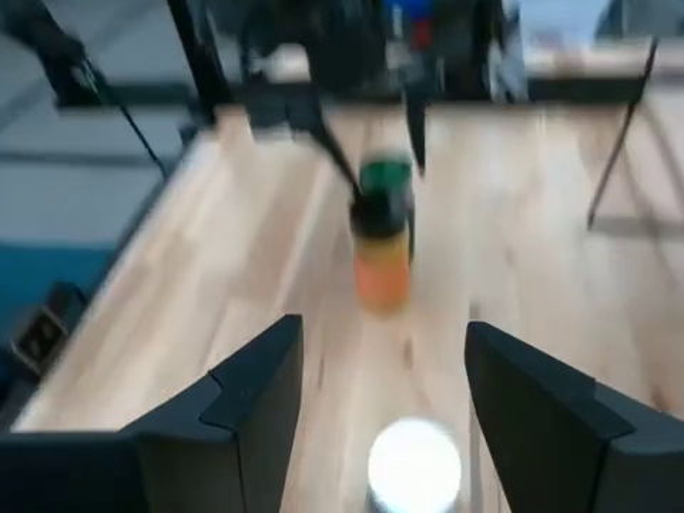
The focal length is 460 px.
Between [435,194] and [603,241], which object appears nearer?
[603,241]

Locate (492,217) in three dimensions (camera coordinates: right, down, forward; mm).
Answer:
(159, -42, 488)

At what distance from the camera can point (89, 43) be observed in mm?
3075

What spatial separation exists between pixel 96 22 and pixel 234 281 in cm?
376.3

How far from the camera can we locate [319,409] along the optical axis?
1.189 ft

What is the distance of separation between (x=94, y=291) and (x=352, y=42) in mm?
359

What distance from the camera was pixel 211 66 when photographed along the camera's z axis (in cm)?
65.4

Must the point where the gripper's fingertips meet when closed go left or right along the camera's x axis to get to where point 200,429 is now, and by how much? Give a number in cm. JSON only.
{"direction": "left", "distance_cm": 2.9}

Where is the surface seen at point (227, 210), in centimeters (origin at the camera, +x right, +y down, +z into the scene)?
(-13.4, -5.4, 54.1)

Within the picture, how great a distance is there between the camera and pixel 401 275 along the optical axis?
385 mm

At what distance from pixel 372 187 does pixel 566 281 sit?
0.204 metres

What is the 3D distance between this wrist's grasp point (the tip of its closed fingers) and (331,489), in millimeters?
258

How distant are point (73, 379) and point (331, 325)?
23.3 centimetres

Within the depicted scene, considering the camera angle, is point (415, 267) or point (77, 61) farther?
point (77, 61)

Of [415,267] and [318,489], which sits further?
[415,267]

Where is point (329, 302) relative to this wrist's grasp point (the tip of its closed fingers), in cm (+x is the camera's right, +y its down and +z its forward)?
(-2.2, 2.4, 32.5)

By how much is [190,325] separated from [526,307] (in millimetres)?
308

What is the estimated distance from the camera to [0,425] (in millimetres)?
381

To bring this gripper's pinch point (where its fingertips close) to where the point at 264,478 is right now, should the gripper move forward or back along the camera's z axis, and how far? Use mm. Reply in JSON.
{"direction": "back", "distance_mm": 36}

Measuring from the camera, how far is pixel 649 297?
1.316 ft

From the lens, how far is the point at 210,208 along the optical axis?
0.547 meters

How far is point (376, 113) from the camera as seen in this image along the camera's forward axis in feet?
2.136

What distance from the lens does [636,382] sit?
1.148ft

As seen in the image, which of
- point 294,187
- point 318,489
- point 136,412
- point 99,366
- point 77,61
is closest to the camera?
point 318,489

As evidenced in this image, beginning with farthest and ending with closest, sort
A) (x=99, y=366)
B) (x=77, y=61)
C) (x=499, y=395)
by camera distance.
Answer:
(x=77, y=61) > (x=99, y=366) > (x=499, y=395)

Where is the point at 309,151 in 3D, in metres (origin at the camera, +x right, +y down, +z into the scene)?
(-0.042, -0.137, 0.606)

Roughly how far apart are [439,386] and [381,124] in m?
0.389
